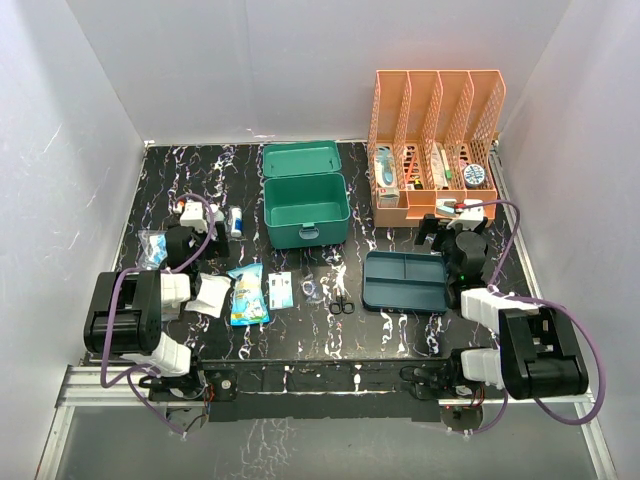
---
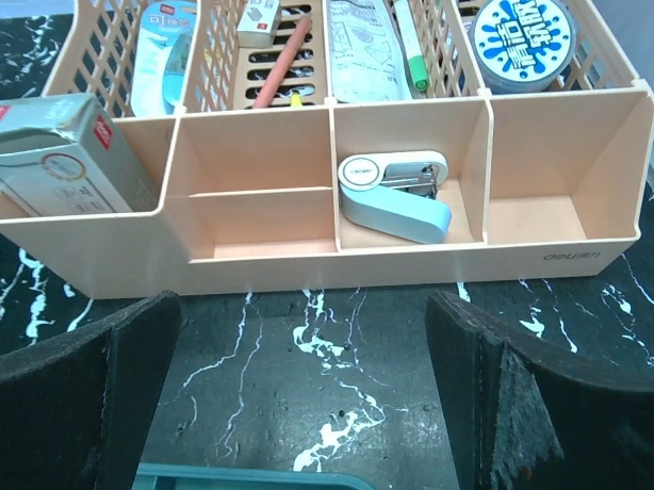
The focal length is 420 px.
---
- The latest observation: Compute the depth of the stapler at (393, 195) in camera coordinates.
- 23.1 cm from the camera.
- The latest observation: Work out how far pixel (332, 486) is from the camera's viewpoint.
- I'd say 20.1 cm.
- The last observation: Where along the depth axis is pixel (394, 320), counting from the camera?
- It's about 24.9 cm away.
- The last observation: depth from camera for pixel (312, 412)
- It's 22.4 cm away.
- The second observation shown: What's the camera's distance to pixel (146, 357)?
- About 11.7 cm from the camera.
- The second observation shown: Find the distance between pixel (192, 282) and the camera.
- Estimated at 24.7 cm.
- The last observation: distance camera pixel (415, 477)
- I'd say 20.6 cm.
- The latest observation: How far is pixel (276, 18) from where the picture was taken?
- Looks like 38.5 cm.
